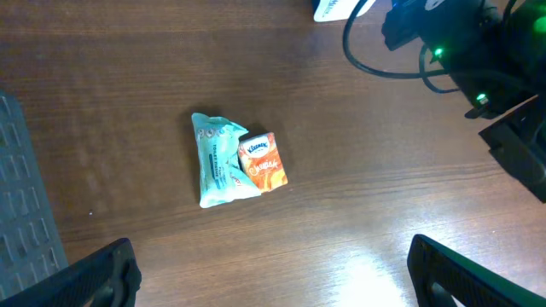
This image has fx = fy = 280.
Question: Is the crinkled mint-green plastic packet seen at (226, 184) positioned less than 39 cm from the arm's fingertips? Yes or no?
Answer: Yes.

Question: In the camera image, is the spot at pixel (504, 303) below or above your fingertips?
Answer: Below.

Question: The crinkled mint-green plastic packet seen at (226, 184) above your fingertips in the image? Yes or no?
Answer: Yes.

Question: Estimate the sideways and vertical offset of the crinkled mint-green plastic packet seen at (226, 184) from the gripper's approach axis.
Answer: 6.1 cm to the left and 11.9 cm down.

